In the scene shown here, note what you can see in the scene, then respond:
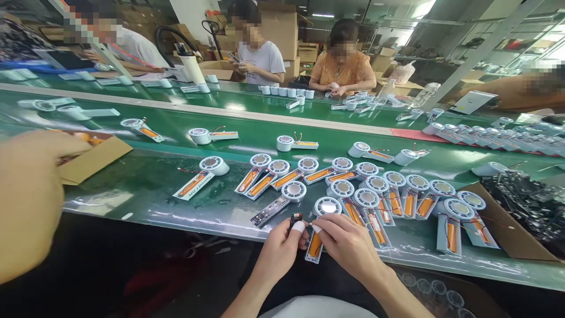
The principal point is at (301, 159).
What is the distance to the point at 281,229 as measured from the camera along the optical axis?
0.253m

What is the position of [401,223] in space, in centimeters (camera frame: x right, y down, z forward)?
(24.8, 21.2, 34.7)

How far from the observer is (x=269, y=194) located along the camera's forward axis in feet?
1.233

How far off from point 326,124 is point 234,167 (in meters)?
0.525

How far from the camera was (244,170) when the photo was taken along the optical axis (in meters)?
0.436

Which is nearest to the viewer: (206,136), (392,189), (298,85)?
(392,189)

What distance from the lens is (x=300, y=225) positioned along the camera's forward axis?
0.269 metres

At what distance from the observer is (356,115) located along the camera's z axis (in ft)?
2.971

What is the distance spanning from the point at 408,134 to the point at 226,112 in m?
0.942

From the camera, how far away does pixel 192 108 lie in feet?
2.433

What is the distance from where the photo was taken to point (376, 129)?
69.1 cm

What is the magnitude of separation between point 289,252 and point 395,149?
0.675 metres

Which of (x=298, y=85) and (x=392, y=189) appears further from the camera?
(x=298, y=85)

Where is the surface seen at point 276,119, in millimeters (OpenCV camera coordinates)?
(-129, -269, 720)

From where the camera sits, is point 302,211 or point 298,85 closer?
point 302,211

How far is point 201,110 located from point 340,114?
0.788 m

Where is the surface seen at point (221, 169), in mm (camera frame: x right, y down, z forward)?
(-226, 38, 393)

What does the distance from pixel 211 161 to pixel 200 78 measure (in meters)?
1.098

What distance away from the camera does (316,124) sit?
74.4cm

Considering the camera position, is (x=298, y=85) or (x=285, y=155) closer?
(x=285, y=155)

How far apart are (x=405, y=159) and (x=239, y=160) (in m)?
0.566

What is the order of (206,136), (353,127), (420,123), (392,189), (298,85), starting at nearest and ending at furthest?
1. (392,189)
2. (206,136)
3. (353,127)
4. (420,123)
5. (298,85)

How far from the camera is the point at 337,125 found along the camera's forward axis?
712 mm
